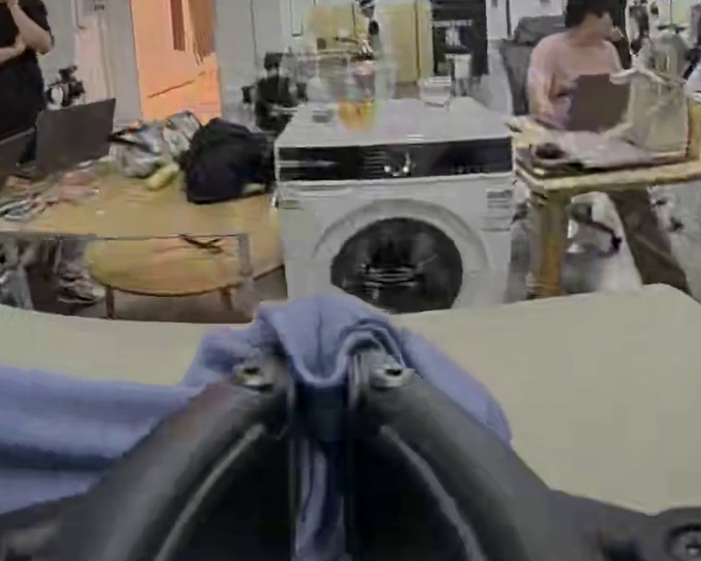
Input: i need the depth for the spot at pixel <351, 120>
[m]
Output: Around 1.30 m.
Input: From this vantage point, how far off is the spot at pixel <636, 130> in m?
Output: Around 1.17 m.
Input: dist the spot at pixel <531, 1> to the spot at pixel <636, 130> in m?
Output: Around 6.94 m.
Input: Estimate the distance that separates the spot at pixel <152, 130> and the spot at pixel <591, 227>. [m]
Output: Around 2.24 m.
Input: Estimate how far from the lens the spot at pixel <516, 42> is. [m]
Output: Around 2.26 m.
